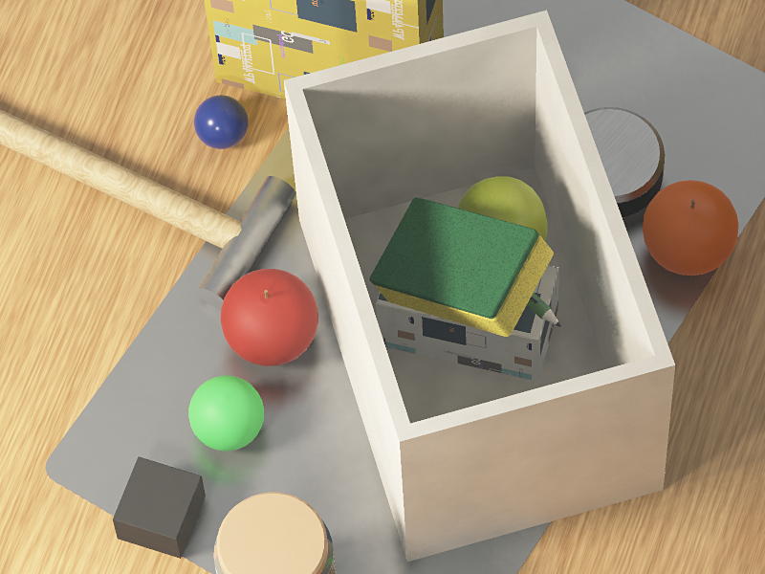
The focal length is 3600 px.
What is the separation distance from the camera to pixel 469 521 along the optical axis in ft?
8.680

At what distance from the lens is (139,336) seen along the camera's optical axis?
109.04 inches

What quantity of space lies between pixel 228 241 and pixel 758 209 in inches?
16.29

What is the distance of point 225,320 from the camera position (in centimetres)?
271.9

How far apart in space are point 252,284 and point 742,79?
1.442 ft

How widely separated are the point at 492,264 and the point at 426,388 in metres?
0.199

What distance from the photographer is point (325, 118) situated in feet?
8.717

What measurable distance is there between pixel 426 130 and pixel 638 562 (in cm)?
36.1

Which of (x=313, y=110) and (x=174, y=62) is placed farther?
(x=174, y=62)

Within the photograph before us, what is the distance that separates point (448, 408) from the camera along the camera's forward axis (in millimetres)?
2731

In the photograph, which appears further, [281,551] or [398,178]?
[398,178]

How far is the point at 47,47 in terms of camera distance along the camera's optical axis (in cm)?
288.8

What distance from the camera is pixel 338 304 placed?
2672mm

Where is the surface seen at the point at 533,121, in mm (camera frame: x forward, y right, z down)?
(2754, 115, -126)

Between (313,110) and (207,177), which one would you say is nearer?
(313,110)

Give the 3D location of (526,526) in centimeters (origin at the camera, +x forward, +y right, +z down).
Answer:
(268.5, 10.7, 17.9)

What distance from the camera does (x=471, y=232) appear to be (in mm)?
2592
